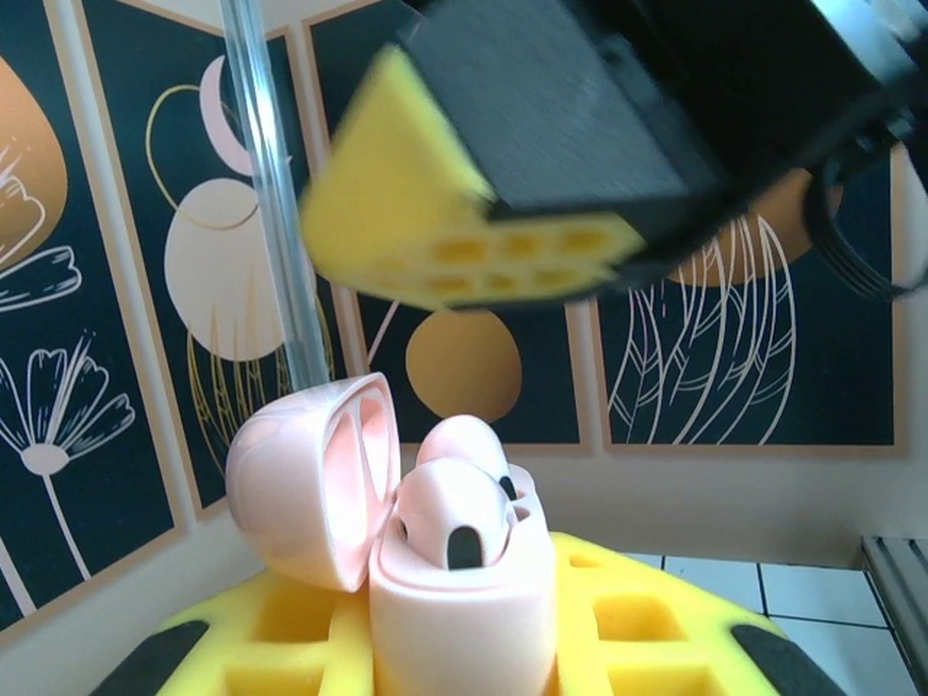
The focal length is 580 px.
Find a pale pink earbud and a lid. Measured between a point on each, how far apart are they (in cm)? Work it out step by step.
Pale pink earbud: at (456, 514), depth ≈ 5.8 cm
Lid: at (313, 460), depth ≈ 6.1 cm
Difference across the image ≈ 1.6 cm
Depth difference = 6.1 - 5.8 = 0.3 cm
Total distance = √(difference across the image² + depth difference²) = √(1.6² + 0.3²) = 1.6 cm
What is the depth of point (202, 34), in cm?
76.5
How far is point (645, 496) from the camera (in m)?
0.748
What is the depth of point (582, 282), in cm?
13.2
